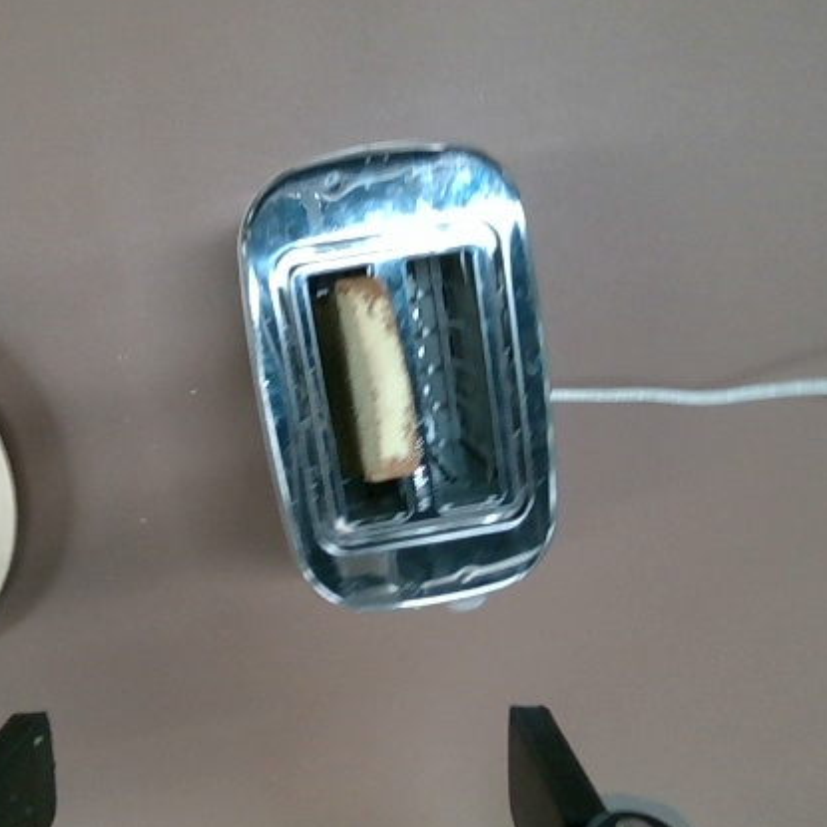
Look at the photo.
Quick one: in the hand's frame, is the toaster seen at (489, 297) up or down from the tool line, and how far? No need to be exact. 4in up
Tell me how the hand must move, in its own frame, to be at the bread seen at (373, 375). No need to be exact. 1in right, then 3in up, then 8in forward
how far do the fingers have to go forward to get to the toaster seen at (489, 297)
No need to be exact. about 10in
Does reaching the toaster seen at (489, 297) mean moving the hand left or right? right
